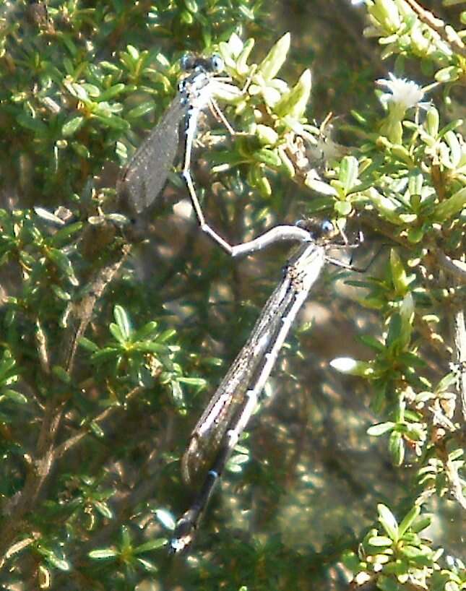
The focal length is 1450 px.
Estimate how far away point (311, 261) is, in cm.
17.5
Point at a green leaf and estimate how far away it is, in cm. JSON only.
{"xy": [275, 58], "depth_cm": 16.0}
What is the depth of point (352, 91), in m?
0.208
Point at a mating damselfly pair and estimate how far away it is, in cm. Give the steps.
Location: (272, 313)
Endpoints: (189, 544), (200, 60)
Size in pixels = √((200 − 189)² + (544 − 60)²) = 484 px
Physical size ≈ 5.7 cm
Depth = focal length × physical size / size in pixels = 1450 × 5.7 / 484 = 17.1 cm
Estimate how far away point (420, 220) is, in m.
0.161
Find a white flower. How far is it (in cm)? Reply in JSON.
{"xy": [401, 92], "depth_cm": 16.6}
